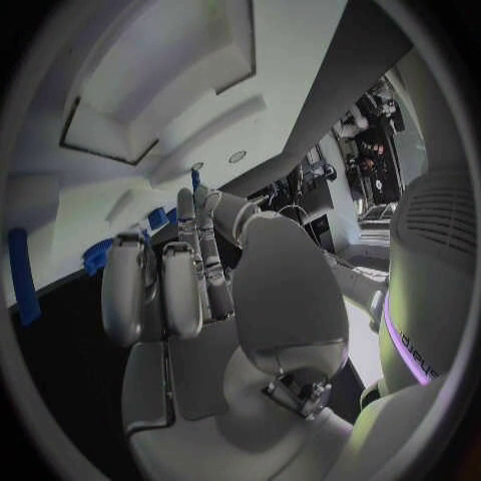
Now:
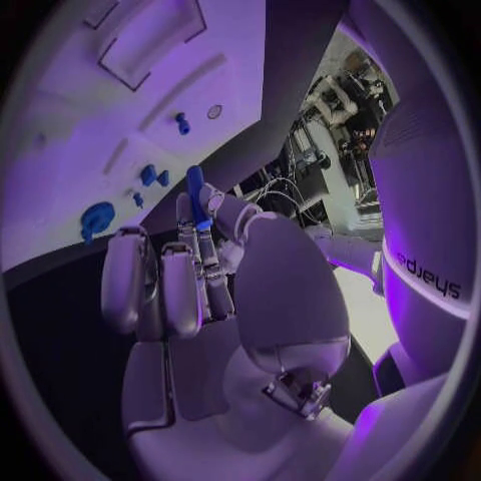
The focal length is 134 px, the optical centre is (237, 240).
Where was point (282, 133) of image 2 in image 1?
[298, 158]
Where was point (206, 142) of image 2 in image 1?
[222, 178]
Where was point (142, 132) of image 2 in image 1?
[149, 184]
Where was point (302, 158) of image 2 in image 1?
[309, 170]
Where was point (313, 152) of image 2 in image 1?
[321, 166]
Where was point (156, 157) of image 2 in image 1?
[166, 200]
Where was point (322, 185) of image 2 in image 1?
[327, 200]
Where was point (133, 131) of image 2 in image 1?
[138, 184]
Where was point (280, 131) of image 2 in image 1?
[297, 157]
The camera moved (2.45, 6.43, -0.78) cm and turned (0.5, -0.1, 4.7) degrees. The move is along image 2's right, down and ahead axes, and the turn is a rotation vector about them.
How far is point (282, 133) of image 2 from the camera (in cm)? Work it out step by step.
Match in image 1: (298, 158)
Lens distortion: too large to triangulate
Depth by eye ≈ 36.3 cm
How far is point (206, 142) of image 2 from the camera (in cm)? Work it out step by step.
Match in image 1: (222, 178)
Lens distortion: too large to triangulate
Depth by eye ≈ 21.0 cm
